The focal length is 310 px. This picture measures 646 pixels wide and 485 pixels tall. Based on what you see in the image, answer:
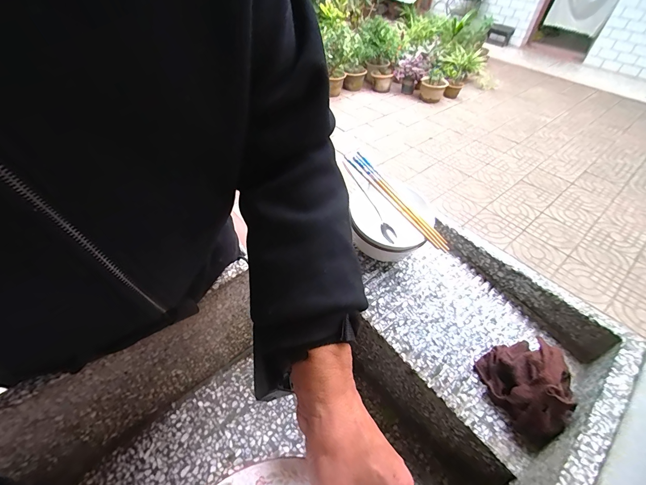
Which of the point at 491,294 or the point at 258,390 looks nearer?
the point at 258,390

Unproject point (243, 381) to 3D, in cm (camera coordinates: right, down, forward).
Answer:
(-14.7, 25.5, 57.4)

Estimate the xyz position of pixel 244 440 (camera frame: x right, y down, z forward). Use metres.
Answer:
(-0.130, 0.325, 0.513)

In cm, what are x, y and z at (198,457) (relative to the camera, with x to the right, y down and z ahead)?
(-19.7, 34.1, 49.5)

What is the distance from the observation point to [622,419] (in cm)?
36.4

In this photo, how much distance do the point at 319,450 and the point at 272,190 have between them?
19.3 cm

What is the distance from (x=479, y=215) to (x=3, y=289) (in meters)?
2.09

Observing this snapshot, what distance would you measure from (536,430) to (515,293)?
8.40 inches

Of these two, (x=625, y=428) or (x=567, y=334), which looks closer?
(x=625, y=428)

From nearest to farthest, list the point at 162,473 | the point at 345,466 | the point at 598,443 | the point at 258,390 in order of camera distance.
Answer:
the point at 345,466 < the point at 258,390 < the point at 598,443 < the point at 162,473

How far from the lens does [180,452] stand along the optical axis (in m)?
0.50

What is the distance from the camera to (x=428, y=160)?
7.386ft

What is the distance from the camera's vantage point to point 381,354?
501 millimetres

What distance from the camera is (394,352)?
0.47 metres

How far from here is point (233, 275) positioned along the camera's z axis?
1.579 feet

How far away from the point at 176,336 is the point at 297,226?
334 millimetres

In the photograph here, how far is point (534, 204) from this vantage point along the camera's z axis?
81.94 inches

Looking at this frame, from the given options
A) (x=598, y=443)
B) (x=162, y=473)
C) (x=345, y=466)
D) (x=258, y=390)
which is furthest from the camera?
(x=162, y=473)

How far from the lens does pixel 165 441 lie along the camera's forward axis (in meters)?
0.51

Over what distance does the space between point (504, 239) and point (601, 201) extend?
927mm

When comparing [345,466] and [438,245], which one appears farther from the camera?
[438,245]

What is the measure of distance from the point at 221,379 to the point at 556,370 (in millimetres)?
525

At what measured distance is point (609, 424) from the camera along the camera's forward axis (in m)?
0.36
